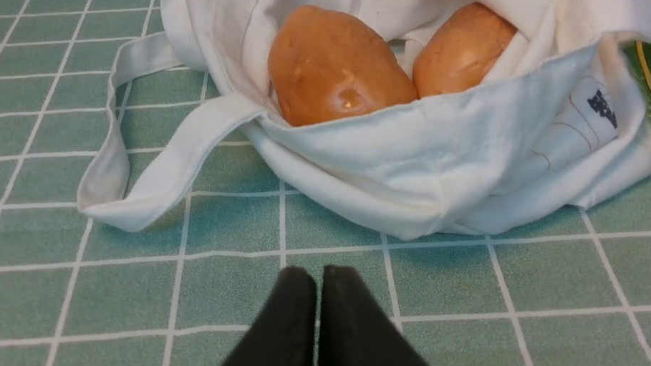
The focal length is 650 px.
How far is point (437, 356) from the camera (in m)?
0.254
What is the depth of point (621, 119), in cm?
31.8
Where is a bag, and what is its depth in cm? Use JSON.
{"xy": [452, 160], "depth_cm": 26.9}
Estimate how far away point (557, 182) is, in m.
0.296
